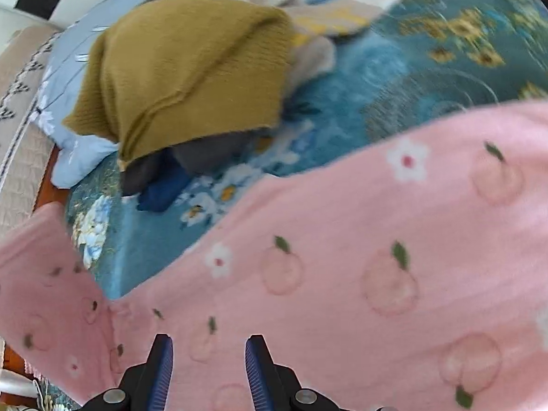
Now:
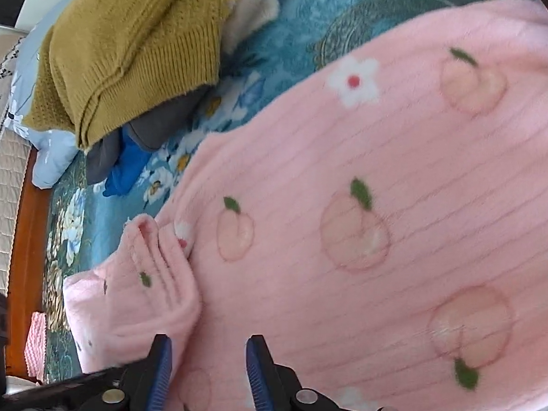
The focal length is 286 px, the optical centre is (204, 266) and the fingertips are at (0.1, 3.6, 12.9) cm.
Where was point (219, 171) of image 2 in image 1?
[274, 212]
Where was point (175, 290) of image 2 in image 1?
[220, 313]
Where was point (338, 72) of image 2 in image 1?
[395, 150]
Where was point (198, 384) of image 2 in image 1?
[235, 398]
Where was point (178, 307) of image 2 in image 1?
[223, 329]
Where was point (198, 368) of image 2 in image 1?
[236, 384]
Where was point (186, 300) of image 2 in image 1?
[229, 323]
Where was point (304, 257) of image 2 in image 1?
[345, 299]
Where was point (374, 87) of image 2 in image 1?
[423, 170]
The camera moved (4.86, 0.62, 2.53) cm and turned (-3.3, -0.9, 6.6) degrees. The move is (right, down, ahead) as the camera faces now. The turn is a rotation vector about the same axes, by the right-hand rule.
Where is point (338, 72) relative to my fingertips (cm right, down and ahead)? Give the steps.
In image 1: (395, 150)
Lens distortion: too large to triangulate
Depth by eye ≈ 12.7 cm
Right of the camera ≈ 8.0 cm
Down from the camera ≈ -11.5 cm
Offset = (right, down, depth) - fingertips = (8.0, -11.5, 12.7) - (0.1, 3.6, 12.9) = (7.9, -15.1, -0.2) cm
If I closed now, would that point be between the fingertips? no
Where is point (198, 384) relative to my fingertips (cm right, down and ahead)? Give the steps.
In image 1: (235, 398)
Lens distortion: too large to triangulate
Depth by eye ≈ 21.4 cm
Right of the camera ≈ -0.4 cm
Down from the camera ≈ 9.3 cm
Offset = (right, down, depth) - fingertips = (-0.4, 9.3, 21.4) - (0.1, 3.6, 12.9) = (-0.5, 5.7, 8.5) cm
If I closed now, would that point be between the fingertips? no
